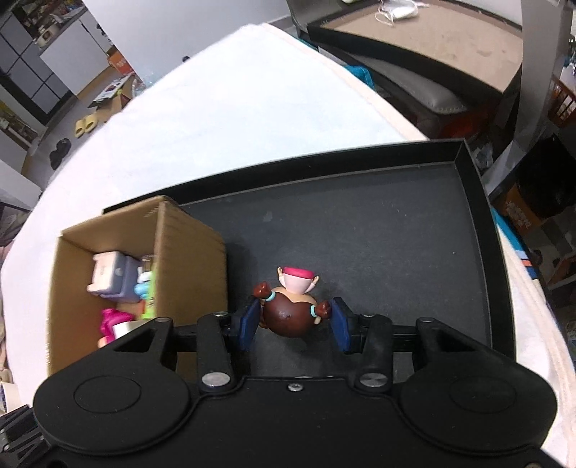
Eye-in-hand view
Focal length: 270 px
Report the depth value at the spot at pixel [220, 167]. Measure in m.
Around 0.288 m.
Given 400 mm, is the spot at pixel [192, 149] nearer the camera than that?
Yes.
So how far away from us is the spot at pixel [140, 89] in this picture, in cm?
Roughly 101.8 cm.
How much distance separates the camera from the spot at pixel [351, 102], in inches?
10.8 in, roughly.
